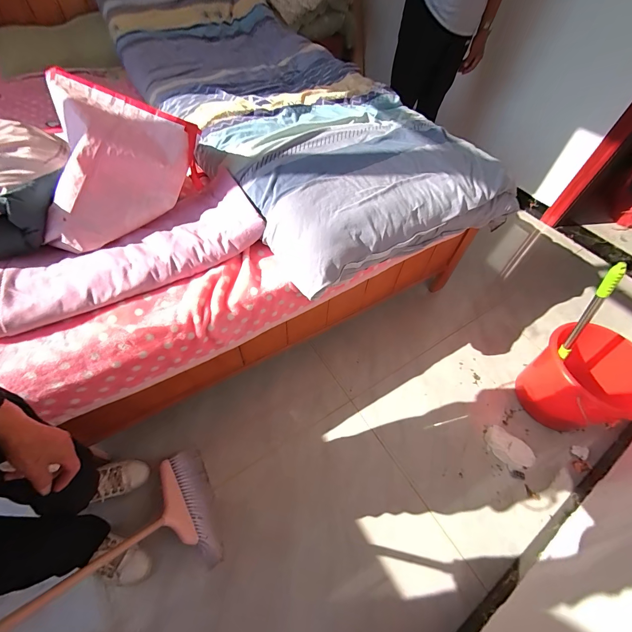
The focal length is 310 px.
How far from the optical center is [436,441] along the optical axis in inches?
39.43

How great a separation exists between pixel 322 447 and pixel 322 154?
2.864 ft

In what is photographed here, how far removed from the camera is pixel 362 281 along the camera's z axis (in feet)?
2.956

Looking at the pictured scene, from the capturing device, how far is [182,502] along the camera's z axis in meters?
0.847

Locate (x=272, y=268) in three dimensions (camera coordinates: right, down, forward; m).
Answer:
(-0.107, -0.118, 0.751)

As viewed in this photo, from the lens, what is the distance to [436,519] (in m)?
0.886

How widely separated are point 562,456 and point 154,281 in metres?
1.291

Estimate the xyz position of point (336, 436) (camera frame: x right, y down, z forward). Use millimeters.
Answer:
(68, 384, 1005)

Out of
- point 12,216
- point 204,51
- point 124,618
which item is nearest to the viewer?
point 12,216

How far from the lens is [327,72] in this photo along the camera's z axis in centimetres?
111.4

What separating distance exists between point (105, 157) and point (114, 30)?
108.4 centimetres

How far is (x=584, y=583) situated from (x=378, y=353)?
720mm

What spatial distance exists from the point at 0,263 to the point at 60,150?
373 mm

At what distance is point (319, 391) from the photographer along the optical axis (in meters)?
1.090

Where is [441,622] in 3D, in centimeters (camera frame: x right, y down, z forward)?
(30.2, 73.6, 76.6)

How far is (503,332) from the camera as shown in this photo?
124.9cm

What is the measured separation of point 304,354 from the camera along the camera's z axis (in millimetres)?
1139

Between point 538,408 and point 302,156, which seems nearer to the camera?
point 302,156

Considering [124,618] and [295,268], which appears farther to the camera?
[124,618]

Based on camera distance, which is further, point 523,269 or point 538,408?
point 523,269

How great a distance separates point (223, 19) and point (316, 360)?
1.524 m

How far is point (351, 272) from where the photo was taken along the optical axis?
0.774 metres

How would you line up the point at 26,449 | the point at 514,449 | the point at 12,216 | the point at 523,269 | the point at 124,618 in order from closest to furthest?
the point at 26,449, the point at 12,216, the point at 124,618, the point at 514,449, the point at 523,269
